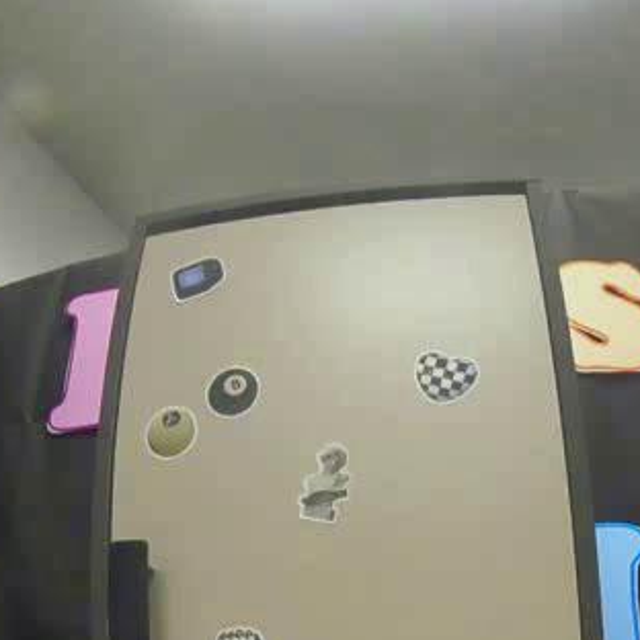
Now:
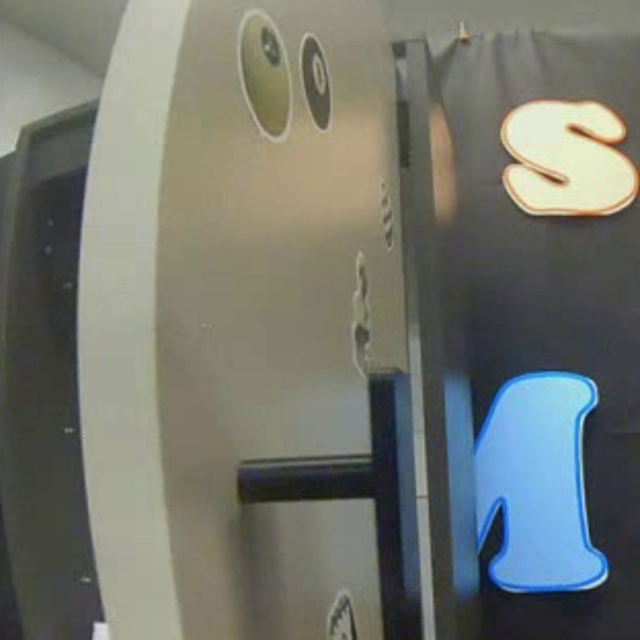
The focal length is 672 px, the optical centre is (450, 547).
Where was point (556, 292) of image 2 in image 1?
[606, 446]
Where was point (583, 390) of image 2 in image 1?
[636, 538]
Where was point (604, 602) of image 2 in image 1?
out of view
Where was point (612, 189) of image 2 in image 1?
out of view
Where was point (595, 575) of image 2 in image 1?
out of view
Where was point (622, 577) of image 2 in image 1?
out of view
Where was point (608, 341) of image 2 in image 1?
out of view
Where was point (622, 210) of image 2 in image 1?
out of view
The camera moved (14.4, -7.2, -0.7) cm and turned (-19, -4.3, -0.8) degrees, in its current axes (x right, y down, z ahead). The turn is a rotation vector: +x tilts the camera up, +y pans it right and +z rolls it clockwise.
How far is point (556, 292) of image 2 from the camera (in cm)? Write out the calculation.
In image 1: (606, 446)
Lens distortion: too large to triangulate
Estimated depth ≈ 80.9 cm
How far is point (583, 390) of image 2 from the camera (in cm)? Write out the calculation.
In image 1: (636, 538)
Lens distortion: too large to triangulate
Estimated depth ≈ 81.9 cm
